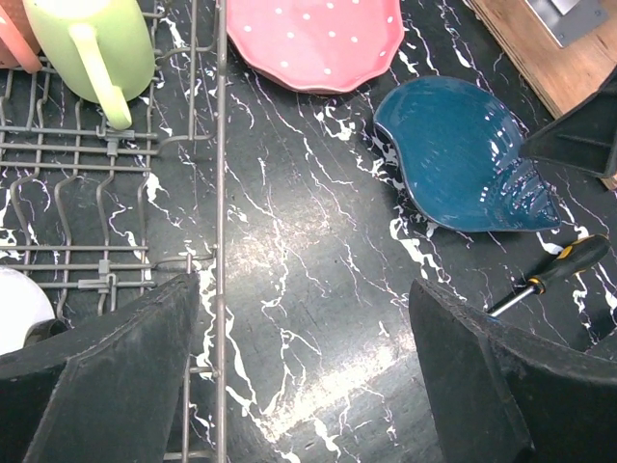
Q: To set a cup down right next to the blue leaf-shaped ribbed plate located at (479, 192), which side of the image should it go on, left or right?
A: right
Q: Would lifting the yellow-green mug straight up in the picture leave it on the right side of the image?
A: no
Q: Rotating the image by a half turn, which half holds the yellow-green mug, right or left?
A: right
